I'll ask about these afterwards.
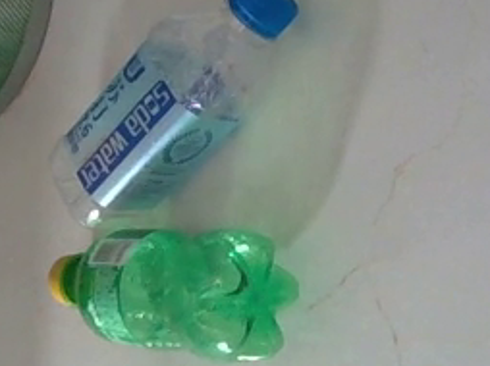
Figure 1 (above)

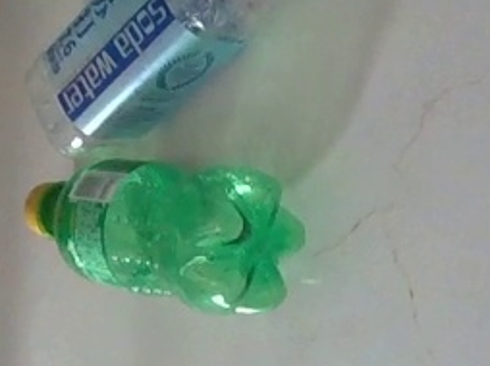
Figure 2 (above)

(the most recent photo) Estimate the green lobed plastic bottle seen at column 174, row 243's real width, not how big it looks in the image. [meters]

0.056 m.

